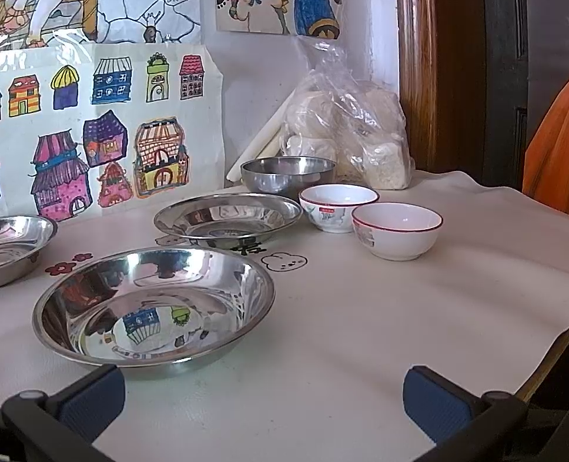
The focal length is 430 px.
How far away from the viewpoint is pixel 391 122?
2.053 feet

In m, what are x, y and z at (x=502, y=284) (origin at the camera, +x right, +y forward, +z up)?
(0.192, 0.348, -0.044)

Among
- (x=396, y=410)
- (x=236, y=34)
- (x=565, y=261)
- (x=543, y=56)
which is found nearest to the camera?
(x=396, y=410)

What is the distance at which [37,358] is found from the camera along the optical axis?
0.251 meters

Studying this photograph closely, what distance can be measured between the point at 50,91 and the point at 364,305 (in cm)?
43.6

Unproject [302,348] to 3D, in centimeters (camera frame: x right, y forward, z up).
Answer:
(1.2, 27.4, -7.6)

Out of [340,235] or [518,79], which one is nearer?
[340,235]

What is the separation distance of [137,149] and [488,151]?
730 mm

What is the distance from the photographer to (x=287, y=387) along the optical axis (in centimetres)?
23.8

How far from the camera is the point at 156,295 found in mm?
328

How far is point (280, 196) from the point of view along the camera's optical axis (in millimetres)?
536

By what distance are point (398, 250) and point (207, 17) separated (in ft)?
1.407

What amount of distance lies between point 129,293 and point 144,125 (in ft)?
1.011

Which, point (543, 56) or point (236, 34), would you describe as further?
point (543, 56)

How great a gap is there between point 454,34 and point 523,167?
1.043 feet

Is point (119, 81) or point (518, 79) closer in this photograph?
point (119, 81)

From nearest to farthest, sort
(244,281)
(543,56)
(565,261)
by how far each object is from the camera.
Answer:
1. (244,281)
2. (565,261)
3. (543,56)

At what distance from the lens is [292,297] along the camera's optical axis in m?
0.340

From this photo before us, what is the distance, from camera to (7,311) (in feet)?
1.018

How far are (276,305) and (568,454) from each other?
276 millimetres

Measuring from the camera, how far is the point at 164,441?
0.194m

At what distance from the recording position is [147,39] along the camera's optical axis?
524mm

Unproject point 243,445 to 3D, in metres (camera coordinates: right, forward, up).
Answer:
(-0.019, 0.195, -0.105)
